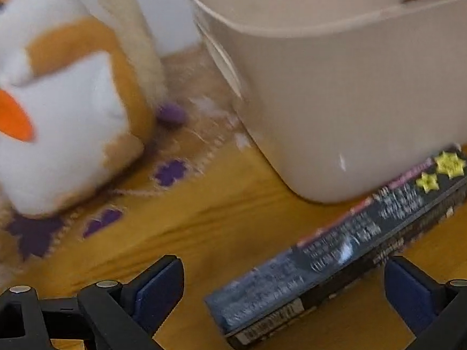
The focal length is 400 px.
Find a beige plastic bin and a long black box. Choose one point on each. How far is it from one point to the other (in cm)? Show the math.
Beige plastic bin: at (420, 73), depth ≈ 17.0 cm
Long black box: at (339, 250), depth ≈ 18.5 cm
Gap across the image ≈ 8.9 cm
Depth gap = 18.5 − 17.0 = 1.5 cm
Total distance = √(gap across the image² + depth gap²) = √(8.9² + 1.5²) = 9.0 cm
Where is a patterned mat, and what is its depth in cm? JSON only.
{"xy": [35, 228], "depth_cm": 26.5}
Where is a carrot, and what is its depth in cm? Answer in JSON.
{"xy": [7, 114], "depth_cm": 19.5}
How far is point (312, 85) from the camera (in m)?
0.159
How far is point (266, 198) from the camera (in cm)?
24.8
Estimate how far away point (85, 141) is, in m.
0.220
